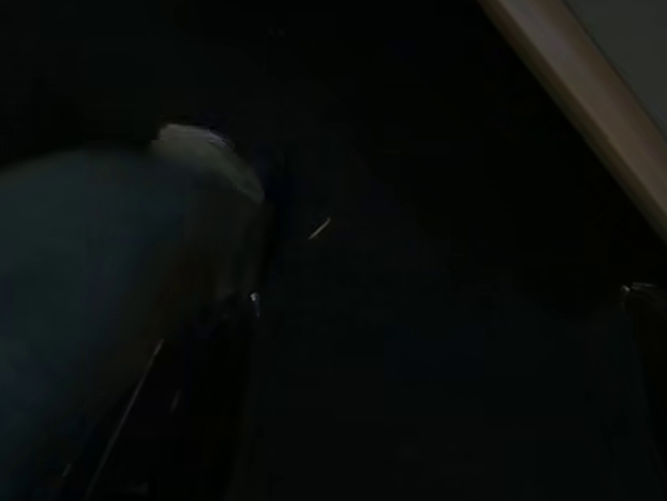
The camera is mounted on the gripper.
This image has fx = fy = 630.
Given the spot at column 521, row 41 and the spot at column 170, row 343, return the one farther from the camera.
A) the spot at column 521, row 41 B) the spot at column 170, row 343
A) the spot at column 521, row 41
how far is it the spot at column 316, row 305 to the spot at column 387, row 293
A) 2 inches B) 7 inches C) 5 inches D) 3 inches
D) 3 inches
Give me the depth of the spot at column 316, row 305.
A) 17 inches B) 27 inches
B) 27 inches
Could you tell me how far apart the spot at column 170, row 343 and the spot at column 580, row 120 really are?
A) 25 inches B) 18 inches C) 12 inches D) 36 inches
A) 25 inches
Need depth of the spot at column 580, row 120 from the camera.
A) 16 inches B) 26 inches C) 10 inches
B) 26 inches
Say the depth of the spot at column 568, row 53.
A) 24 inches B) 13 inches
A) 24 inches
